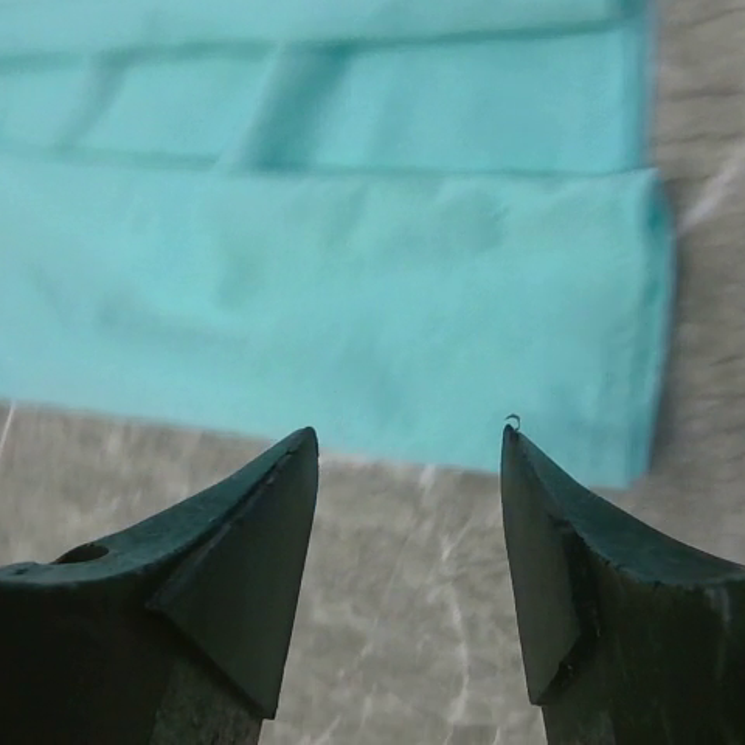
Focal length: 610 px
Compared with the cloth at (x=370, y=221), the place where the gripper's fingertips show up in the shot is lower.
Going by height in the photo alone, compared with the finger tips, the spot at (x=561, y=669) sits lower.
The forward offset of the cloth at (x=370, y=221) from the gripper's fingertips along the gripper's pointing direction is 111 mm.
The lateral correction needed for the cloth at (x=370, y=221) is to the left.
